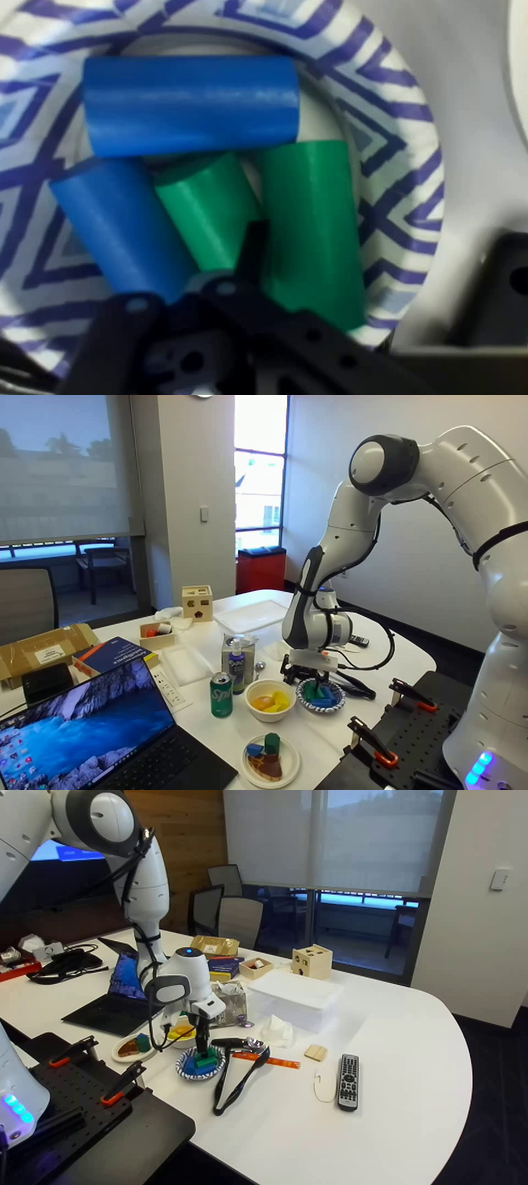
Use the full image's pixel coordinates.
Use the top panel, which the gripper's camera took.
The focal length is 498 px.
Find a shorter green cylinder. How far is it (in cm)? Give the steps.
Pixel: (205, 204)
Edges: (177, 228), (252, 189)
Apparent size = sqrt((252 - 177)**2 + (228 - 189)**2) = 85 px
Actual size ~ 2.7 cm
Depth = focal length * actual size / apparent size = 498 * 2.7 / 85 = 15.8 cm
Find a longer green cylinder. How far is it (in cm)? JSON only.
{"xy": [313, 222], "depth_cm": 15.5}
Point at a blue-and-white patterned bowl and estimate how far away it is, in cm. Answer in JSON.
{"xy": [402, 107], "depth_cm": 14.5}
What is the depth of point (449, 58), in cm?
18.1
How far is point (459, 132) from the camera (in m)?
0.19
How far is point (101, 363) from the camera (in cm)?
9.0
